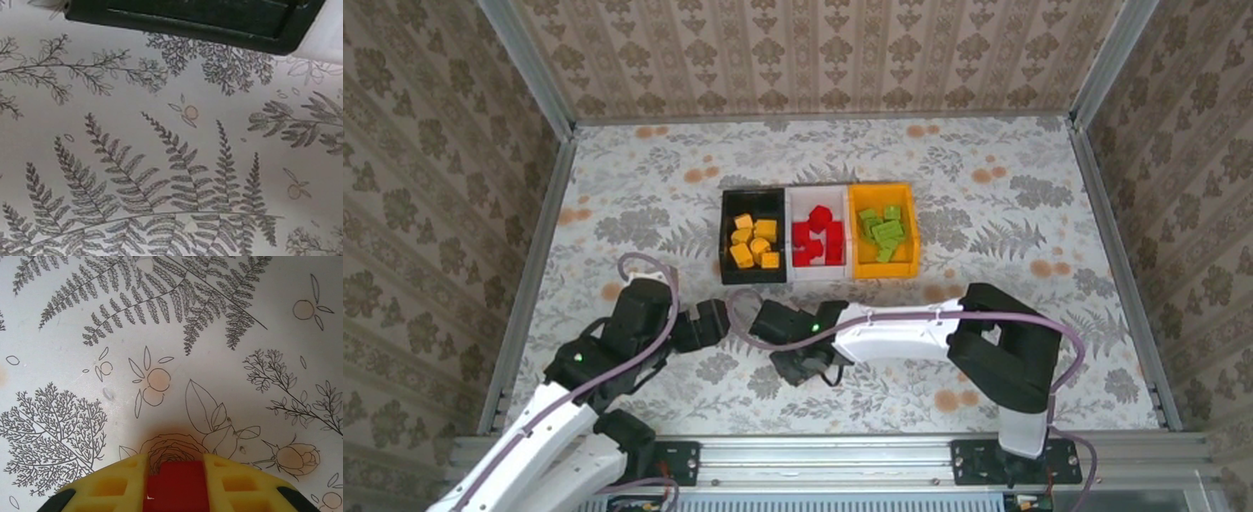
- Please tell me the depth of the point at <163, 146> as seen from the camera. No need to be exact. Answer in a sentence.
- Looking through the camera, the point at <163, 146> is about 25 cm away.
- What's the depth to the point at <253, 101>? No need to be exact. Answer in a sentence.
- The distance between the lens and the point at <253, 101> is 28 cm.
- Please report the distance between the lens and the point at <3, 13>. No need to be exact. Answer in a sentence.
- The point at <3, 13> sits 22 cm from the camera.
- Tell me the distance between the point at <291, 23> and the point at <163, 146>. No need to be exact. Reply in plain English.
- Straight-line distance, the point at <291, 23> to the point at <163, 146>: 8 cm.
